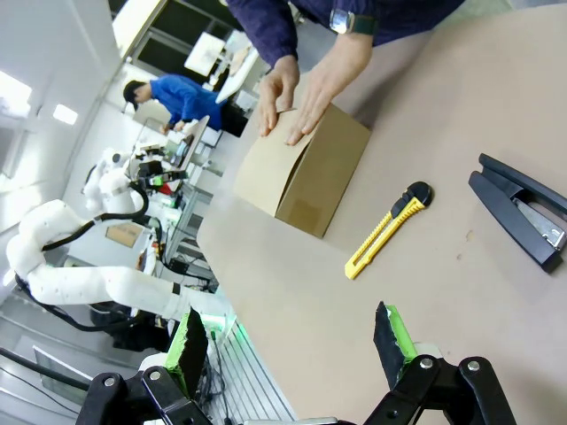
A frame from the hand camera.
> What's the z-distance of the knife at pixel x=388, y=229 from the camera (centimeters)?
About 35.9 cm
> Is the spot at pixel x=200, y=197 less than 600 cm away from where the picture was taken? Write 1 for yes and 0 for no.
1
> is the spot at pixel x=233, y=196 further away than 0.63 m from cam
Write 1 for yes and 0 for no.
1
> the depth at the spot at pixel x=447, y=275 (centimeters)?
About 28.0 cm
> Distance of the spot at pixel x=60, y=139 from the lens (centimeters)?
About 370.6 cm
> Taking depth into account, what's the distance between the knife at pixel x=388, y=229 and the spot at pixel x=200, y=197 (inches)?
About 94.9 in
